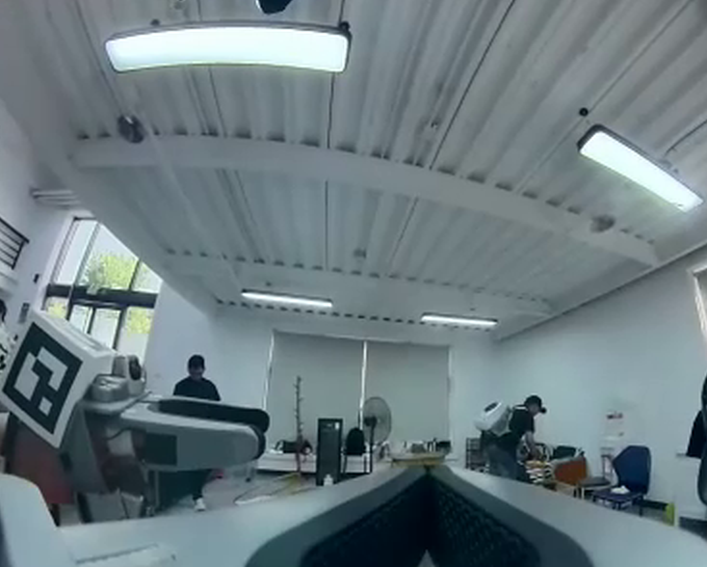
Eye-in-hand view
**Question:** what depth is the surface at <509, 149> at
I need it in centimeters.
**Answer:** Approximately 167.4cm.

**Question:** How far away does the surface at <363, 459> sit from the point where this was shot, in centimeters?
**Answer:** Approximately 450.7cm.

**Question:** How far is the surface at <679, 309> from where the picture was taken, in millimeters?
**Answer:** Approximately 1778mm.

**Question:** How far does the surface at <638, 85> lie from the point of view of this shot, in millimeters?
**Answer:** Approximately 964mm.

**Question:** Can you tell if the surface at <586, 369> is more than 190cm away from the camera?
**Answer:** Yep.

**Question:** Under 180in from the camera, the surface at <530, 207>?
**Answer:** Yep.

